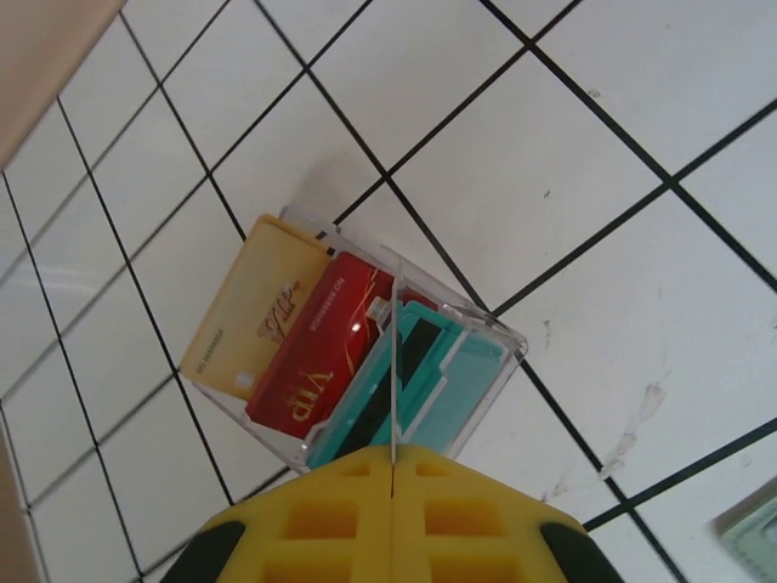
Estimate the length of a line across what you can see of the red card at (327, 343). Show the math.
True size ≈ 8.9 cm
Opposite edges: (277, 429), (373, 266)
Apparent size = √((373 − 277)² + (429 − 266)²) = 189 px
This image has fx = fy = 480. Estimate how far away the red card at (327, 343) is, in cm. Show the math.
Distance from the camera = focal length × true size / apparent size = 480 × 8.9 / 189 = 22.6 cm
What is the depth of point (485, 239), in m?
0.243
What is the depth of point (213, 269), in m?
0.324
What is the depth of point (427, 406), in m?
0.211
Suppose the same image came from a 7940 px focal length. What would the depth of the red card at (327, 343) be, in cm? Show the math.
Distance from the camera = focal length × true size / apparent size = 7940 × 8.9 / 189 = 373.9 cm
